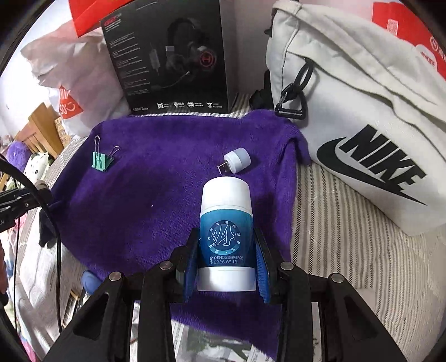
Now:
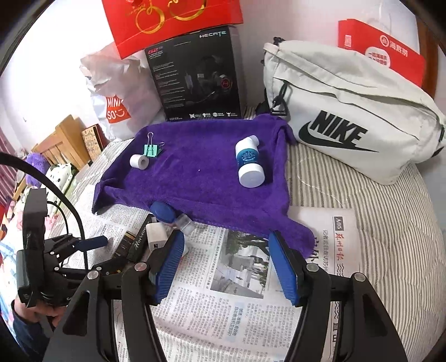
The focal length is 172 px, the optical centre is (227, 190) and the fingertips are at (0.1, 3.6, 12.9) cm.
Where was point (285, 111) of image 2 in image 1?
[301, 111]
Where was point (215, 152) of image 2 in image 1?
[181, 168]
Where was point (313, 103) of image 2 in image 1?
[355, 108]
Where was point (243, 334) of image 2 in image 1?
out of view
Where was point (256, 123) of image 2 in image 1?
[246, 124]
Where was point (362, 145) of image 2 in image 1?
[411, 192]
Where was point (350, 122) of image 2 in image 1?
[407, 157]
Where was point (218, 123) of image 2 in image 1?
[189, 121]
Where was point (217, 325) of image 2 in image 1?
out of view
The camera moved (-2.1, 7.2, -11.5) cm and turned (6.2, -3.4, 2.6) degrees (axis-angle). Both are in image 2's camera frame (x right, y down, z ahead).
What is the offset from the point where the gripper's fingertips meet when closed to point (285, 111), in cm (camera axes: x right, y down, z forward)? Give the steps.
In image 1: (301, 111)
Lens distortion: large, but it mostly cancels out here
Without the rotation = (301, 111) rotated by (-6.2, 3.4, -2.6) degrees = (307, 127)
Disparity in x = 307 - 285 = 22 px
Pixels from centre = 307 - 227 = 80 px
Depth = (focal length · move right - pixels from centre · move ahead) / disparity = (172 · (-2.1) - 80 · (-11.5)) / 22 = (-361.2 - (-920)) / 22 = 558.8 / 22 = 25.4 cm
Right of the camera ≈ 9.7 cm
Down from the camera ≈ -13.3 cm
Offset = (right, down, depth) - fingertips = (9.7, -13.3, 25.4) - (0.1, 3.6, 12.9) = (9.6, -16.9, 12.5) cm
Between the fingers? no
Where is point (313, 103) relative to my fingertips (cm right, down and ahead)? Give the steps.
In image 1: (355, 108)
Lens distortion: too large to triangulate
Depth ≈ 22.1 cm
Right of the camera ≈ 13.6 cm
Down from the camera ≈ -13.7 cm
Offset = (right, down, depth) - fingertips = (13.6, -13.7, 22.1) - (0.1, 3.6, 12.9) = (13.5, -17.3, 9.2) cm
Between the fingers? no
